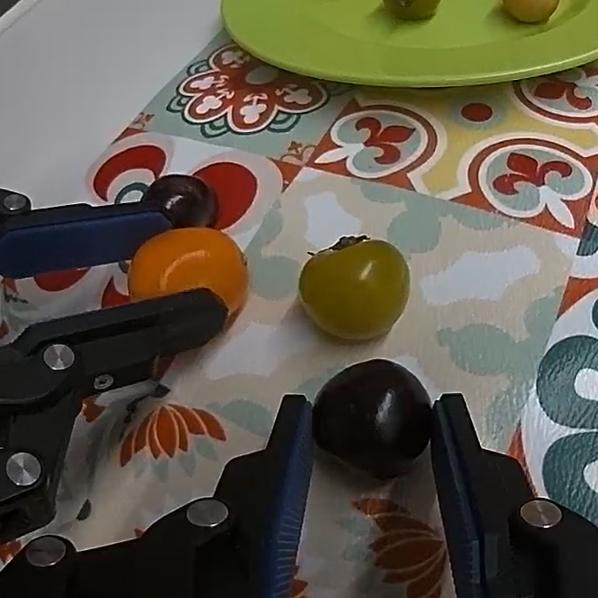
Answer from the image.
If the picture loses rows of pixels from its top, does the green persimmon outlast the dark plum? no
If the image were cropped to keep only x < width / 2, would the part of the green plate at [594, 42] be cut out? yes
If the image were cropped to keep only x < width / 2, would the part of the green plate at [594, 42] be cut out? yes
